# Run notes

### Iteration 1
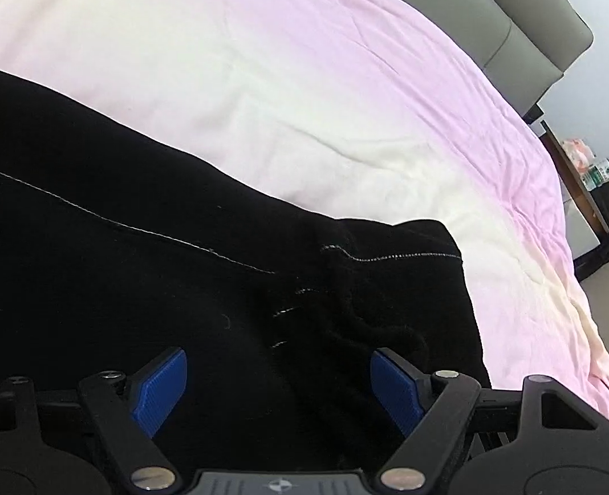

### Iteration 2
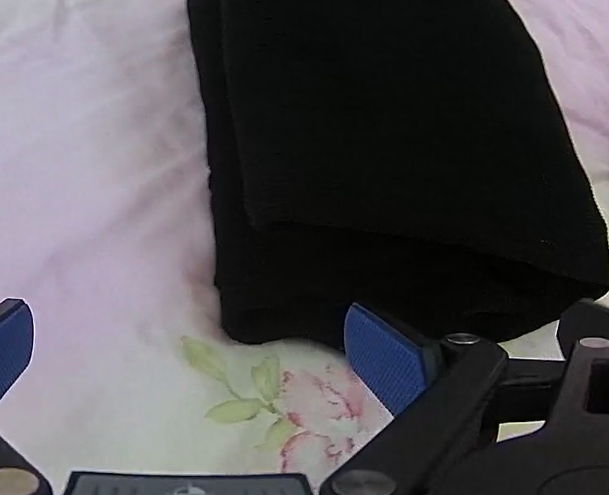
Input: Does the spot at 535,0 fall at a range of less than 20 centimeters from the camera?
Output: No.
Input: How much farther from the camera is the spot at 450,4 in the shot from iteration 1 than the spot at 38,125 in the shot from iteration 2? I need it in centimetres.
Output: 71.6 centimeters.
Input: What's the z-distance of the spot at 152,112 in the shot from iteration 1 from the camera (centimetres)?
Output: 28.3 centimeters.
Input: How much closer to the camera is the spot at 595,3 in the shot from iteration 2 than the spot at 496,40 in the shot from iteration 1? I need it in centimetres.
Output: 65.3 centimeters.
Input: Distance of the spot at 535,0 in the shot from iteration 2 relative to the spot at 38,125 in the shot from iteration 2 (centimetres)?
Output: 37.4 centimeters.
